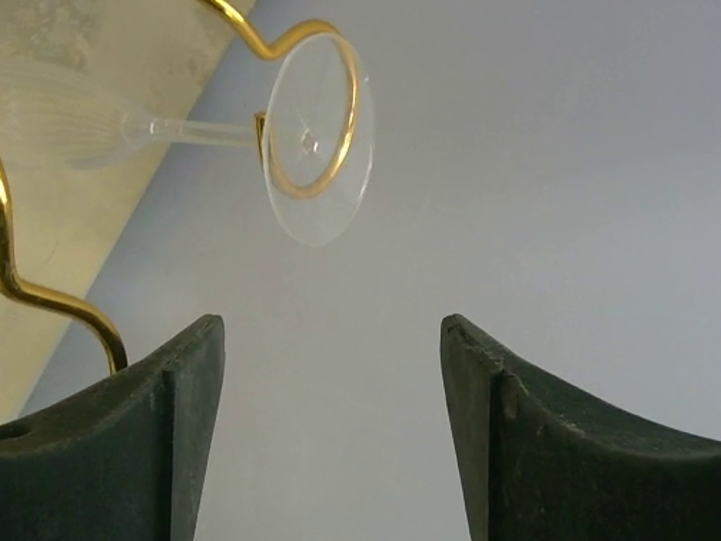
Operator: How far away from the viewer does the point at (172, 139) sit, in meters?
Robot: It's about 0.504 meters away.
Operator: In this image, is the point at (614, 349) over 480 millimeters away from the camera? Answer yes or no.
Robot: No.
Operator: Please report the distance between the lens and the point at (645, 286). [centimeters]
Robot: Roughly 36.0 centimeters from the viewpoint.
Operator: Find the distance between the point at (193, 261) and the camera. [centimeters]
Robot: Somewhere near 47.7 centimeters.
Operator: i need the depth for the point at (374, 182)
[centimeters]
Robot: 45.8 centimeters from the camera.
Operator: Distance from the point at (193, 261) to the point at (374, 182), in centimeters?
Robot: About 16.8 centimeters.
